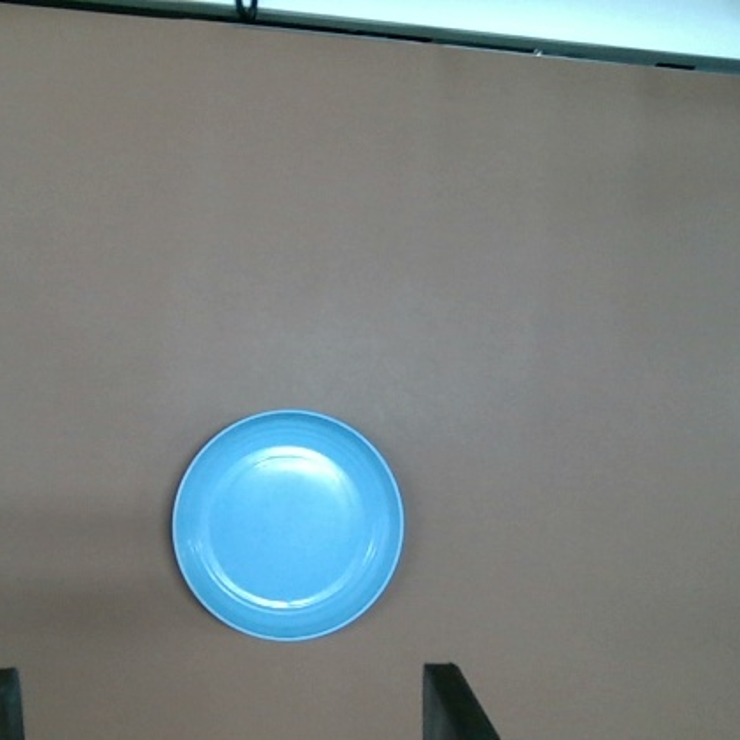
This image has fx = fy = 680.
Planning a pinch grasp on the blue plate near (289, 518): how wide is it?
19.5cm

